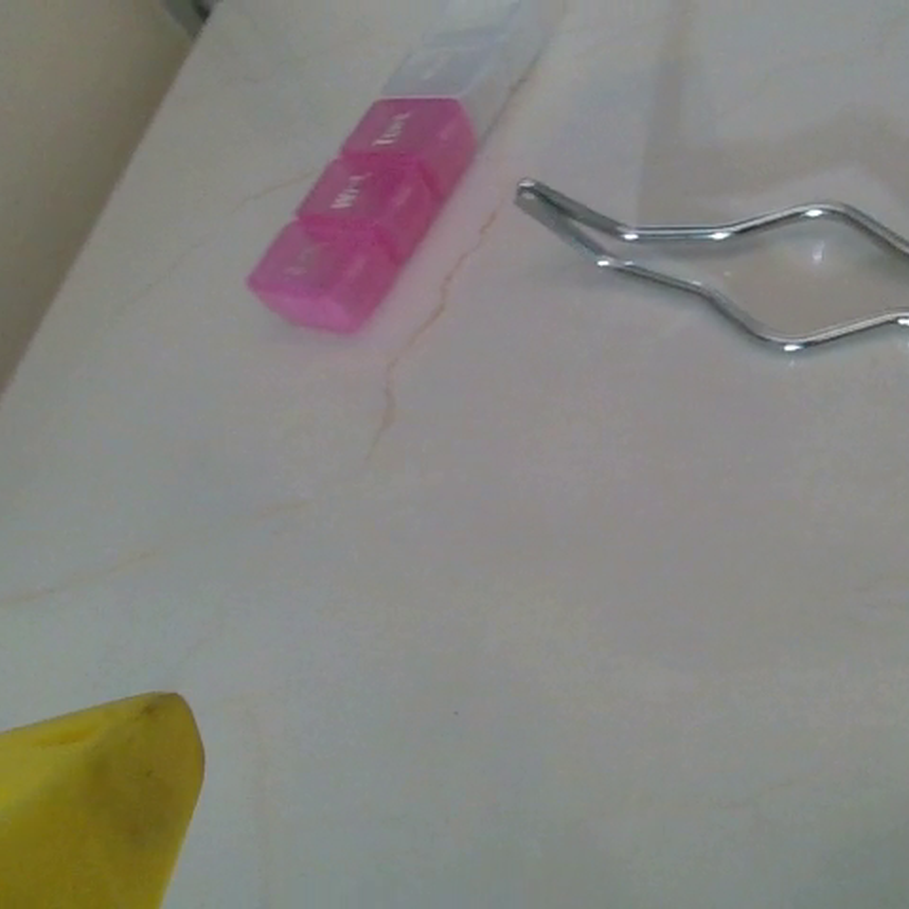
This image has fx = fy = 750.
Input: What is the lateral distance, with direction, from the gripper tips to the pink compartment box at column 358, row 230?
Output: left by 2.6 inches
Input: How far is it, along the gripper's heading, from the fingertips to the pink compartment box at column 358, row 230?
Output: 6.9 inches
